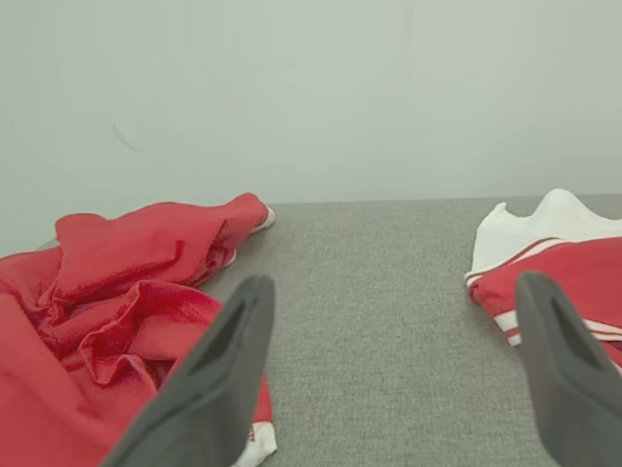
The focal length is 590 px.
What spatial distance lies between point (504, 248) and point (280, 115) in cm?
35.1

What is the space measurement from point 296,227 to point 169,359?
0.21 m

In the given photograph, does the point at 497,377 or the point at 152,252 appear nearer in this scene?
the point at 497,377

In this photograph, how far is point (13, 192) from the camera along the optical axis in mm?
733

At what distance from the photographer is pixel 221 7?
0.62m

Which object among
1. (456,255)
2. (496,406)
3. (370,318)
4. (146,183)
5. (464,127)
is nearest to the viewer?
(496,406)

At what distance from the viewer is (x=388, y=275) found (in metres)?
0.37

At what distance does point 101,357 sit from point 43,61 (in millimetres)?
476

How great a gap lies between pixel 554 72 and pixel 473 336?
414 mm

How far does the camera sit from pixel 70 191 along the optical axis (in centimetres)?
72.4

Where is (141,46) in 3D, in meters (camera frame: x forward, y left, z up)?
(0.650, 0.173, 0.193)

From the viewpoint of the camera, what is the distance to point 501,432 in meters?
0.25

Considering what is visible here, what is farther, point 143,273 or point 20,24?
point 20,24

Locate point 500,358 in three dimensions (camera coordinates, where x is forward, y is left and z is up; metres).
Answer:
(0.285, -0.096, -0.063)

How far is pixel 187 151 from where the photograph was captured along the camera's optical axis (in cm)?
68.7

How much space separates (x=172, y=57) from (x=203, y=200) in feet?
0.52

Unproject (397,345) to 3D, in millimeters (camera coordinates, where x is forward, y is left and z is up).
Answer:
(306, -46, -59)

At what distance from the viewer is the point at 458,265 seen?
37.5cm

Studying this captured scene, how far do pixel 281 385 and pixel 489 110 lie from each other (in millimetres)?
446

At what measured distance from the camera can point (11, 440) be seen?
10.28 inches

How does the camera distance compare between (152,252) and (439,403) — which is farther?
(152,252)

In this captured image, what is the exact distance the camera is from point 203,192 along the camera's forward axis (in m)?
0.70

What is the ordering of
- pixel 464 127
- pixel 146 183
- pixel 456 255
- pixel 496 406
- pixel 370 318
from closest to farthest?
pixel 496 406 → pixel 370 318 → pixel 456 255 → pixel 464 127 → pixel 146 183
